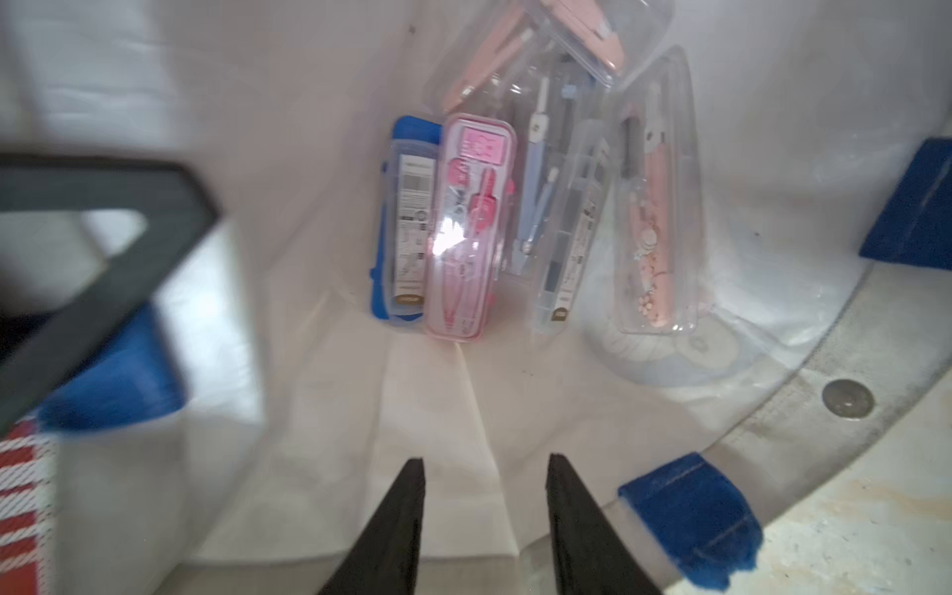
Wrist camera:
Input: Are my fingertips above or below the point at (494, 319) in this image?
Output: below
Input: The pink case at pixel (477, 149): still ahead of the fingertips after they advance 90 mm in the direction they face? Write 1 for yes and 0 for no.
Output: 1
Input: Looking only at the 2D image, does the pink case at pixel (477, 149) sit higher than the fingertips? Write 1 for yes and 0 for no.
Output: 1
